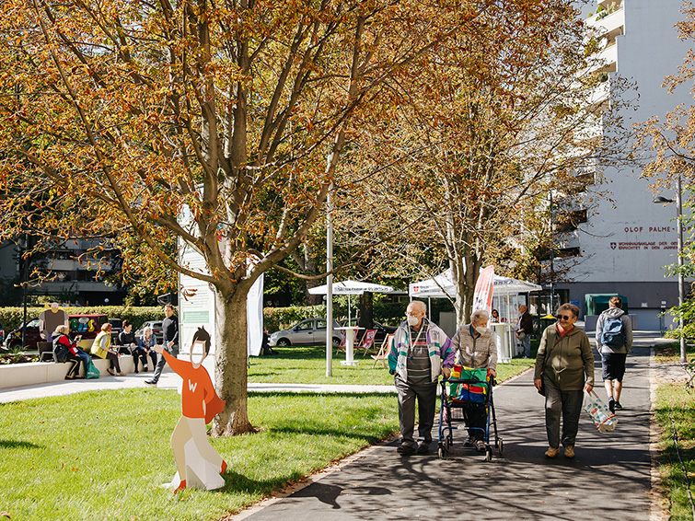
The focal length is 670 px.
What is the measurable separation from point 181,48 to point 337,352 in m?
20.6

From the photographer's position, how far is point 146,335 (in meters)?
19.2

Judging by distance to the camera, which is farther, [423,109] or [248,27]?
[423,109]

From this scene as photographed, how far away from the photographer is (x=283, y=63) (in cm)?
1016

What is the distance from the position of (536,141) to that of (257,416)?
11786 millimetres

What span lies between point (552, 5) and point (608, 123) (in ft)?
32.4

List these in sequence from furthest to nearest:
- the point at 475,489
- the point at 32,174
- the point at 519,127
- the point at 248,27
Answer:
the point at 519,127, the point at 32,174, the point at 248,27, the point at 475,489

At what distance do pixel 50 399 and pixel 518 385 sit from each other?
1000 centimetres

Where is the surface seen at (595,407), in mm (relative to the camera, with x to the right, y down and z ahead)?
(3005, 1782, 8094)

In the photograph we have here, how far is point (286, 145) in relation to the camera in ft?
39.4

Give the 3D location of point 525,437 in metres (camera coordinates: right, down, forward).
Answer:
(2.47, 2.46, 9.26)

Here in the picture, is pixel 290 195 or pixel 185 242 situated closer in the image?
pixel 290 195

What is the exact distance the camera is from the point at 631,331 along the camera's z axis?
1082 cm

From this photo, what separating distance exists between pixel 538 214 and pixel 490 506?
1781 cm

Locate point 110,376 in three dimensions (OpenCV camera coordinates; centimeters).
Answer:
(-662, 322, 1859)

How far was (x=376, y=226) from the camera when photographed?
1605 centimetres

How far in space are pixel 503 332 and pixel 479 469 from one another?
15.4 m

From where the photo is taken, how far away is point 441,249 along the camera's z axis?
75.2 ft

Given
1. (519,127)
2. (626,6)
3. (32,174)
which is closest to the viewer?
(32,174)

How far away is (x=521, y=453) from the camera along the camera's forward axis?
829 centimetres

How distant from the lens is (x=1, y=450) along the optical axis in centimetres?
802

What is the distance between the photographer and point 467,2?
9.24 metres
